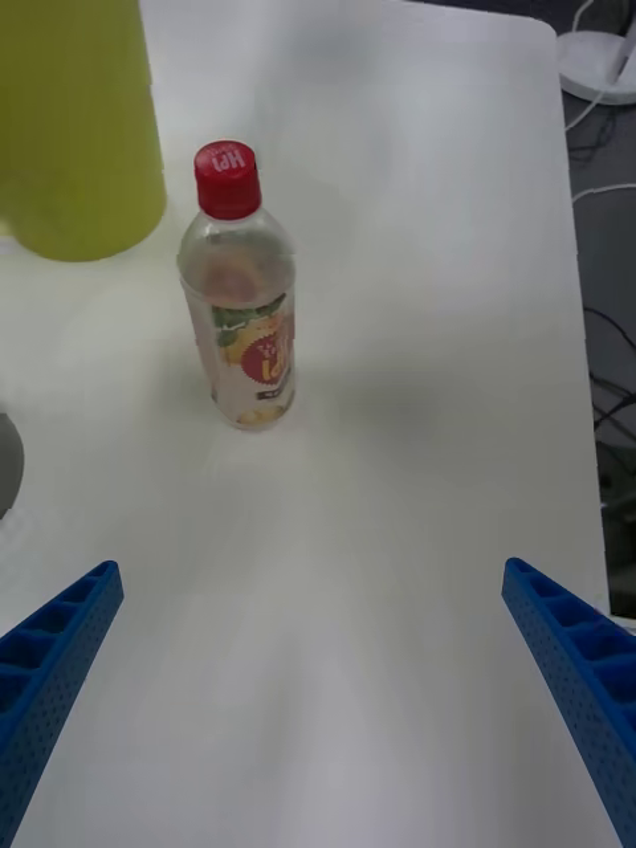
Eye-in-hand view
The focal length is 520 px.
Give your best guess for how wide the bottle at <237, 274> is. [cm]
6.3 centimetres
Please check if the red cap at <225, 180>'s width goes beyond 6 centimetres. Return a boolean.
false
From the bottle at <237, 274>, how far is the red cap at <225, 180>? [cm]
4.8 centimetres
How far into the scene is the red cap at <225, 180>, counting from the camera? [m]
0.240 metres
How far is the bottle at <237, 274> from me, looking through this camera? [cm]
27.5 centimetres
